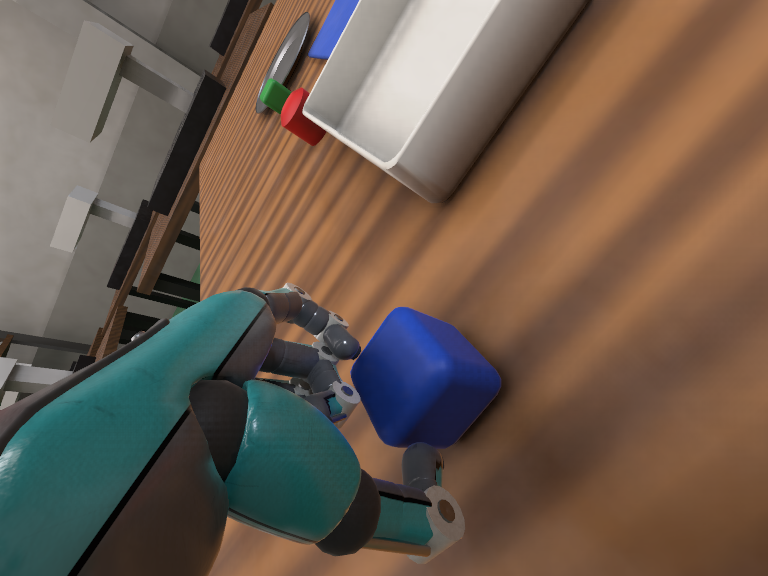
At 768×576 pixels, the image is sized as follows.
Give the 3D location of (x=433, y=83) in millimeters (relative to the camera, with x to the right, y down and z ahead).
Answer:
(28, -114, 191)

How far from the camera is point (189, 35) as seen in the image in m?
3.310

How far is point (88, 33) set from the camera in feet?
3.964

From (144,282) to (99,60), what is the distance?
2.769 ft

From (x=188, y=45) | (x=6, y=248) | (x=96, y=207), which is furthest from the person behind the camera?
(x=6, y=248)

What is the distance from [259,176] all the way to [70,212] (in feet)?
8.873

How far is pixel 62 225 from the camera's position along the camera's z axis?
90.27 inches

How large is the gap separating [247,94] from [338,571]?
80.6 cm

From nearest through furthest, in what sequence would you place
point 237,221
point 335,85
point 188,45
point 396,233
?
point 396,233, point 335,85, point 237,221, point 188,45

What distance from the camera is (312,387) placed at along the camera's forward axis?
104 millimetres

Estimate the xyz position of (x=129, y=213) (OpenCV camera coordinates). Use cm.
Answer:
(-191.6, -56.1, 256.3)

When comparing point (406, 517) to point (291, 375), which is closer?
point (406, 517)

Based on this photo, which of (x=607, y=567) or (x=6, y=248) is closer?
(x=607, y=567)

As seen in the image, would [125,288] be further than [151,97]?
No

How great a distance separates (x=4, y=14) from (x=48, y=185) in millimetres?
1438

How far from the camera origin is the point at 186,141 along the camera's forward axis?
4.549 ft

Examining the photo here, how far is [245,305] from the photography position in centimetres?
7.7

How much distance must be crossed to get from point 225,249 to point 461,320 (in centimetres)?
38.7

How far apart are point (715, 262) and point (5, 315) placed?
6004 millimetres

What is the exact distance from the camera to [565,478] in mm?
90

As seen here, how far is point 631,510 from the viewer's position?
78 millimetres

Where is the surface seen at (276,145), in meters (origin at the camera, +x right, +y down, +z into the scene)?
(-0.129, -0.171, 0.408)

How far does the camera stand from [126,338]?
3213 mm
